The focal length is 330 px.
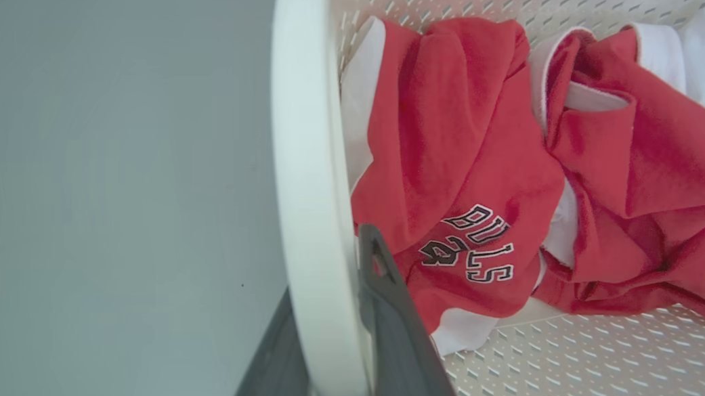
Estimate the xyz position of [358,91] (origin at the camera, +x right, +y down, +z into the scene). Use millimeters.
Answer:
(2, -41, 130)

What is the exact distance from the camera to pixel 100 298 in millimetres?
183

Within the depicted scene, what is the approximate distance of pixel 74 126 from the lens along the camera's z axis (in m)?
0.185

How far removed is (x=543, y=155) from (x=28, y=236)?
282 millimetres

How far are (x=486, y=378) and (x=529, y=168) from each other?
0.359ft

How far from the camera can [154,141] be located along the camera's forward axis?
7.62 inches

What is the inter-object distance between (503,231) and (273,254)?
0.130 metres

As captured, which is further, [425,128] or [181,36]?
[181,36]

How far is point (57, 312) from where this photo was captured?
17.9 centimetres

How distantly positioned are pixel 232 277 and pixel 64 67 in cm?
15.6

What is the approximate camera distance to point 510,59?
162 mm

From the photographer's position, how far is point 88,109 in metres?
0.187

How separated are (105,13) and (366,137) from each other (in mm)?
183

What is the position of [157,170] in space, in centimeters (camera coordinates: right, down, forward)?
(-11.6, -1.6, 19.3)

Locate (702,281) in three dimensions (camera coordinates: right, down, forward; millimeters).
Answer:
(182, 43, 165)

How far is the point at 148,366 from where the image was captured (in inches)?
7.36

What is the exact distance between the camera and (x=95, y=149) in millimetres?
187

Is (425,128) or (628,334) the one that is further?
(628,334)

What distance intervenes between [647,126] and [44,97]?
0.320 metres

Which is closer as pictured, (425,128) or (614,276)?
(425,128)

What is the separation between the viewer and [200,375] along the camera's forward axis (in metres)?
0.192
